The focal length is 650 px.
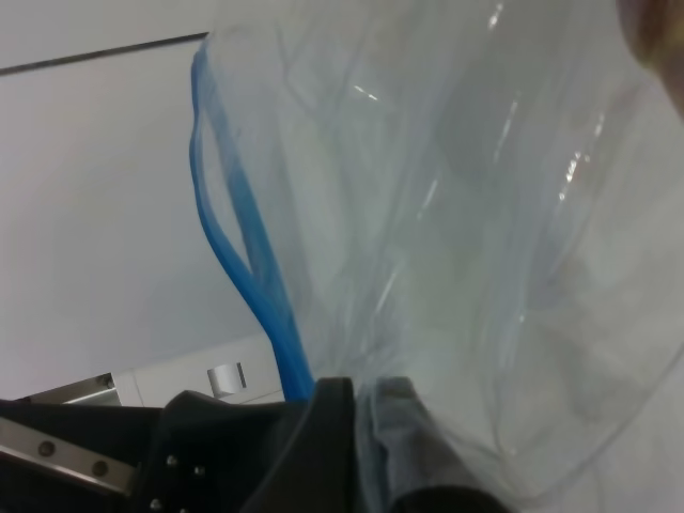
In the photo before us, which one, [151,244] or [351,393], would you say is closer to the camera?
[351,393]

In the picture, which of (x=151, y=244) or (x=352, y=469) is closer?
(x=352, y=469)

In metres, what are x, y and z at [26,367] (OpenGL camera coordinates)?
(-0.365, -0.126, -0.754)

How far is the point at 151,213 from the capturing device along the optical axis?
71.8cm

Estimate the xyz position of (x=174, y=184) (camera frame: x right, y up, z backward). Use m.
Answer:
(-0.185, 0.080, -0.712)

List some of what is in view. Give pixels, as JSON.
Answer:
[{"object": "bag", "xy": [480, 267]}, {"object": "blue zip strip", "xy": [245, 257]}]

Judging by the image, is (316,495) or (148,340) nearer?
(316,495)

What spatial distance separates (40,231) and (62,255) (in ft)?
0.12

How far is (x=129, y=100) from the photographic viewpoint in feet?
2.16

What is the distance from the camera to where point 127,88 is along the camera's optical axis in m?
0.65

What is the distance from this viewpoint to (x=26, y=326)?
731 mm

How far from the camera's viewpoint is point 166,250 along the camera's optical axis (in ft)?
2.45

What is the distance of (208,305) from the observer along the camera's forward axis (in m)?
0.80

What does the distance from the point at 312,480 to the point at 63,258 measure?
69.5 centimetres

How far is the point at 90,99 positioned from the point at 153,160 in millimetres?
85

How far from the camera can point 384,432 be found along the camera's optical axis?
96 millimetres

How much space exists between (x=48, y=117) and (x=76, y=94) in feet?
0.12

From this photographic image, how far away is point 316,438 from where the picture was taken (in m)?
0.09
